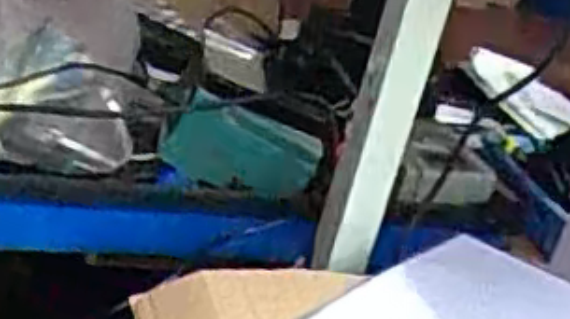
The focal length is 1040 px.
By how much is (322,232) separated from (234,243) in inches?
3.29

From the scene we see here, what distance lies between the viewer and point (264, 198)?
976 millimetres

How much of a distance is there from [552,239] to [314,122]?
295 mm

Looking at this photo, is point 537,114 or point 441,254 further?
point 537,114

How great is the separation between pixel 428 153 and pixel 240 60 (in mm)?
225

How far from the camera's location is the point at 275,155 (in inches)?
39.38

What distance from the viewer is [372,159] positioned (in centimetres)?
99.9

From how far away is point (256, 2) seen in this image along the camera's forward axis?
119.2 cm

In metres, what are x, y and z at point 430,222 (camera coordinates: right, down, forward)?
(0.143, 0.063, 1.035)

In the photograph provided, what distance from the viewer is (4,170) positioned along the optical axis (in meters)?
0.910

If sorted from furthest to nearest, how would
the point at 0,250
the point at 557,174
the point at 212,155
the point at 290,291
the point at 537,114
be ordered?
the point at 537,114
the point at 557,174
the point at 212,155
the point at 0,250
the point at 290,291

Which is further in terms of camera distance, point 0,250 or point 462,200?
point 462,200

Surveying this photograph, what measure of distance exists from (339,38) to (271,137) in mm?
242

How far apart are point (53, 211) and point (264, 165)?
0.711 ft

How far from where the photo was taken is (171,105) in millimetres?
999

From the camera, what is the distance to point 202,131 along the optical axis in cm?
100.2

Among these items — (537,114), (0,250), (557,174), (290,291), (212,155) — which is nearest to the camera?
(290,291)

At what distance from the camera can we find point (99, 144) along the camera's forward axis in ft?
3.270

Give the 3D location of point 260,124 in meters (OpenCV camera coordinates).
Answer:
(-0.023, -0.033, 0.970)

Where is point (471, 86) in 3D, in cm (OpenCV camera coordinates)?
(27.6, -10.8, 156.4)

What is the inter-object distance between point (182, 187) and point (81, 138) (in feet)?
0.369

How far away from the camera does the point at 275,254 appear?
986 millimetres

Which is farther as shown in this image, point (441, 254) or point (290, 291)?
point (441, 254)
